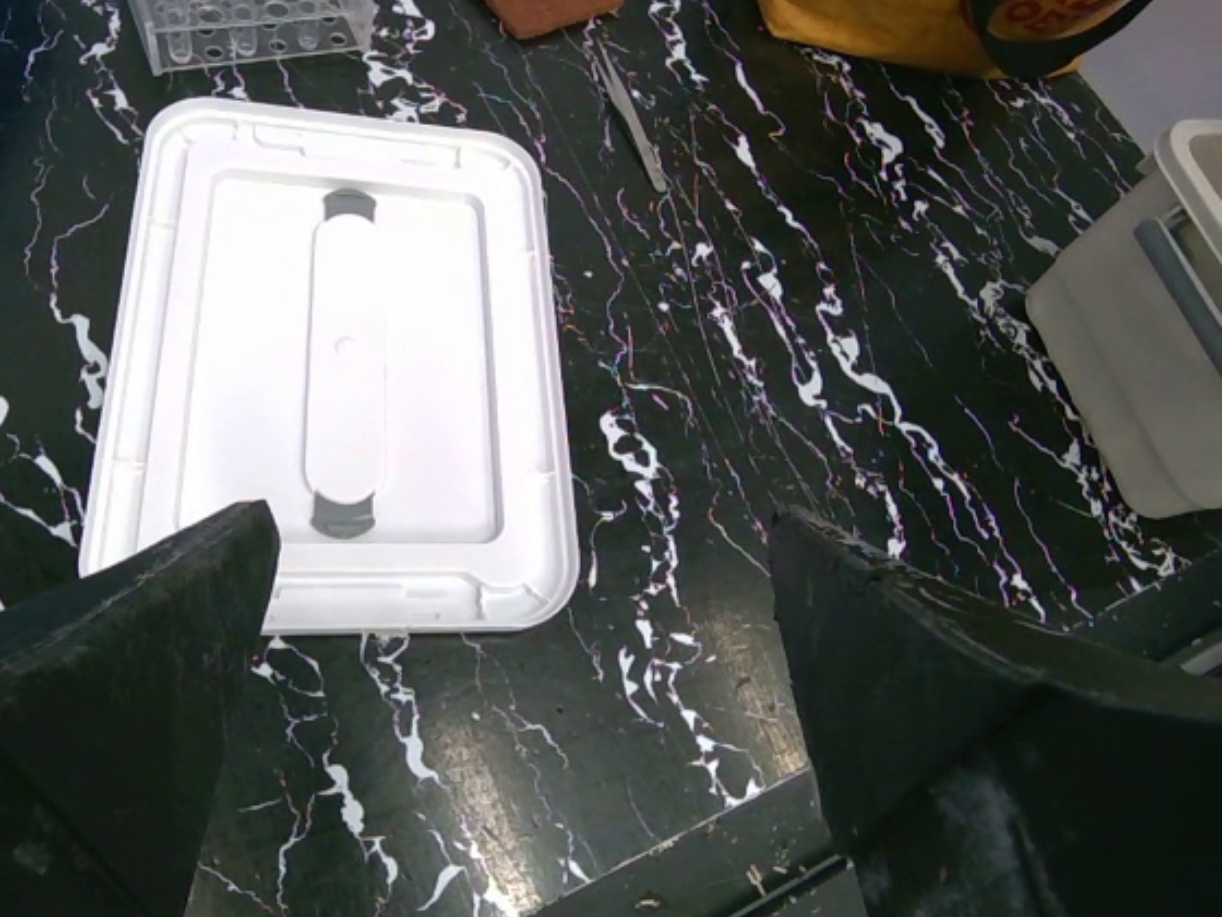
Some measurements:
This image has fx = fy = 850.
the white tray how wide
Roughly 21.9 centimetres.
